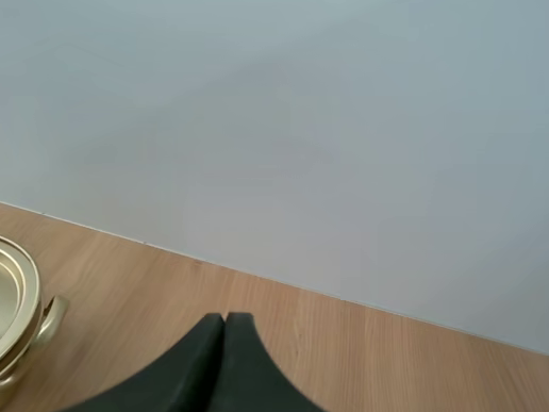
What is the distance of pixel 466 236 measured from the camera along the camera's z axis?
1.392 ft

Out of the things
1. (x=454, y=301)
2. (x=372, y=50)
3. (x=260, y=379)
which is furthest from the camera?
(x=454, y=301)

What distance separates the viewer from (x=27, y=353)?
11.37 inches

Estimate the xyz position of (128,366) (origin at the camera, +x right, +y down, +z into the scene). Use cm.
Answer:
(-13.5, 14.8, 37.4)

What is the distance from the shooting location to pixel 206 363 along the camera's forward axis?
0.280 ft

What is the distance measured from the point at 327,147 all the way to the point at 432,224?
0.137 m

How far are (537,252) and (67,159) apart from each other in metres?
0.517

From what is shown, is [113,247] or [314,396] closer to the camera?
[314,396]

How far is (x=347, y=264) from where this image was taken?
0.471 metres

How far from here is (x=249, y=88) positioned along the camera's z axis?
0.384 meters

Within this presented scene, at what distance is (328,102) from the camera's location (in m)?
0.377

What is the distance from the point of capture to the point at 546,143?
36.2 cm

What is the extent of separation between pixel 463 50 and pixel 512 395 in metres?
0.353

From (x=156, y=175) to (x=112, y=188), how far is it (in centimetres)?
6.4

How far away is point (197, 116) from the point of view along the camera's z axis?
40.8 cm

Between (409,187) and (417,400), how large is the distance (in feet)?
0.695

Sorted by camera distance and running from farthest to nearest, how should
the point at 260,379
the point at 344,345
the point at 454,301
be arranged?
1. the point at 454,301
2. the point at 344,345
3. the point at 260,379

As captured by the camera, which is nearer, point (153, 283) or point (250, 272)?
point (153, 283)

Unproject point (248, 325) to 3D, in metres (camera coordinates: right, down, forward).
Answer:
(-0.007, 0.032, 0.111)

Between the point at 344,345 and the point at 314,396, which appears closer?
the point at 314,396

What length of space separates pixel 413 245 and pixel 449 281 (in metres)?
0.065

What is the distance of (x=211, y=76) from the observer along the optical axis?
0.384 meters

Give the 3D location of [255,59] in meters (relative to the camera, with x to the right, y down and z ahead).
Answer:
(-0.016, -0.130, 0.369)
